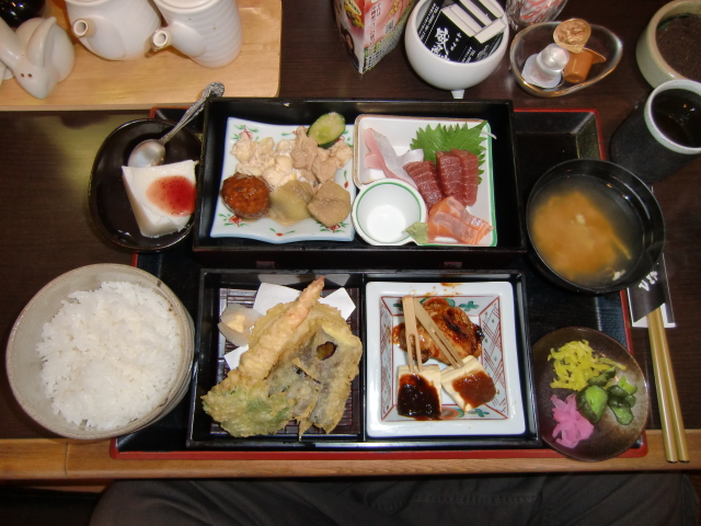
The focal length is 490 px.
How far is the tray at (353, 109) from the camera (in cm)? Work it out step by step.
Endpoints: (198, 183), (517, 183)
Physical size: about 28.5 cm
Apparent size = 517 - 198 = 319 px
Distance = focal length * physical size / apparent size = 490 * 28.5 / 319 = 43.8 cm
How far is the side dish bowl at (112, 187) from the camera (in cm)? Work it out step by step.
Endpoints: (145, 118), (145, 251)
Physical size: about 12.3 cm
Apparent size = 251 - 118 = 133 px
Distance = focal length * physical size / apparent size = 490 * 12.3 / 133 = 45.3 cm
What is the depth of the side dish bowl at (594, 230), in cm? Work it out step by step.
Endpoints: (526, 224), (664, 224)
Physical size: about 12.1 cm
Apparent size = 664 - 526 = 138 px
Distance = focal length * physical size / apparent size = 490 * 12.1 / 138 = 43.0 cm
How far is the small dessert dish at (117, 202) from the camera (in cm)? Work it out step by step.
Endpoints: (144, 119), (144, 251)
Physical size: about 12.2 cm
Apparent size = 251 - 119 = 132 px
Distance = focal length * physical size / apparent size = 490 * 12.2 / 132 = 45.3 cm
